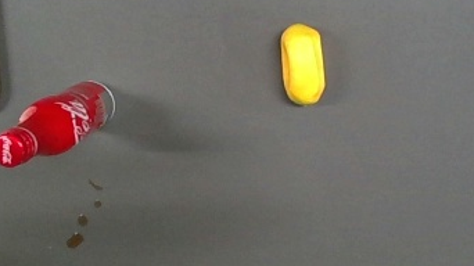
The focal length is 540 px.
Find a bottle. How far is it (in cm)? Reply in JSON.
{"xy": [60, 119], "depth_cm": 46.1}
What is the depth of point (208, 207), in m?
0.608
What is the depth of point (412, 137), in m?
0.591
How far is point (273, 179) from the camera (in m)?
0.601
